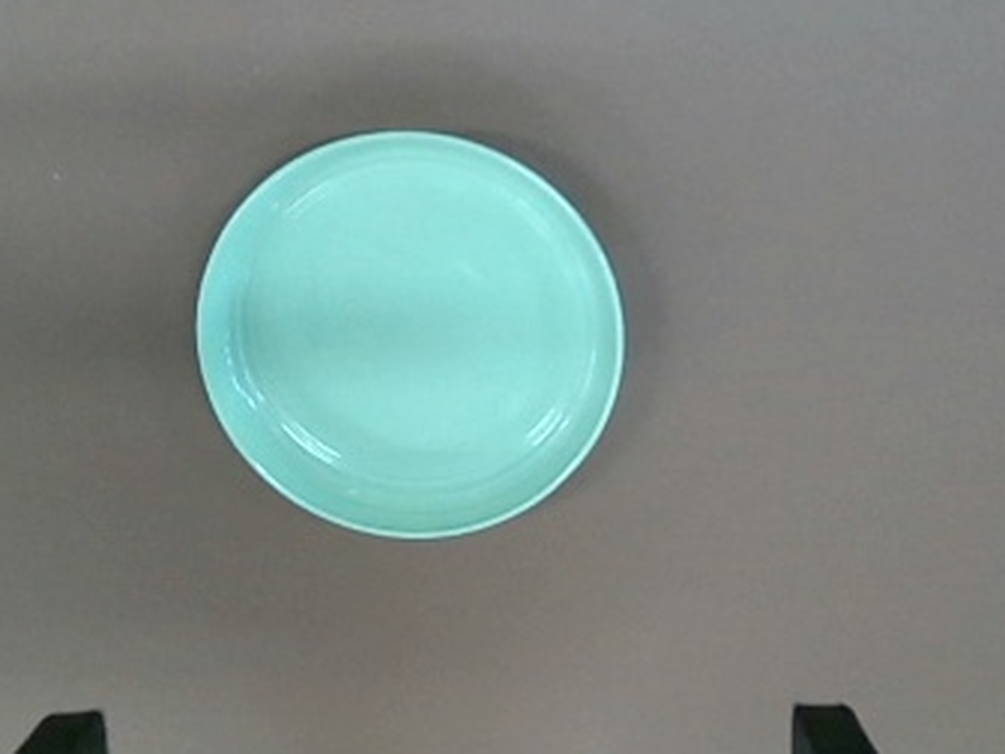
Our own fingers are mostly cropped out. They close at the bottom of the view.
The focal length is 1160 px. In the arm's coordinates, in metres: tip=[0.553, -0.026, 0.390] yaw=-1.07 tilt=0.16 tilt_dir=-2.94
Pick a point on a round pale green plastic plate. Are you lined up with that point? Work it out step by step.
Round pale green plastic plate: pixel (411, 333)
Going straight down, the gripper lands at: (533, 210)
Error right in the picture ≈ -0.060 m
Error up in the picture ≈ -0.061 m
Picture right, in the arm's axes = (cos(yaw), sin(yaw)) = (cos(-1.07), sin(-1.07)) = (0.480, -0.877)
Picture up, in the arm's axes = (-sin(yaw), cos(yaw)) = (0.877, 0.480)
Move = error right × picture right + error up × picture up = -0.060 × (0.480, -0.877) + (-0.061) × (0.877, 0.480) = (-0.082, 0.023) m
Target = tip + move = (0.553, -0.026) + (-0.082, 0.023) = (0.471, -0.003) m
Length of the move = √((-0.082)² + 0.023²) = 0.085 m
Lined up (within 0.02 m)? 0.085 ≥ 0.02, so no
